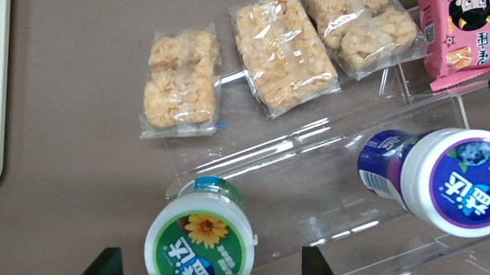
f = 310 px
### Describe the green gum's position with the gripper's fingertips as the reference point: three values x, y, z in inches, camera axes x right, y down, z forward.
(-0.3, 0.0, -0.1)

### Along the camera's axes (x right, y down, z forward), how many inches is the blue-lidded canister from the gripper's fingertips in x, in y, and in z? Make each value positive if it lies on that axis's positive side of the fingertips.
(4.2, -1.4, -0.1)

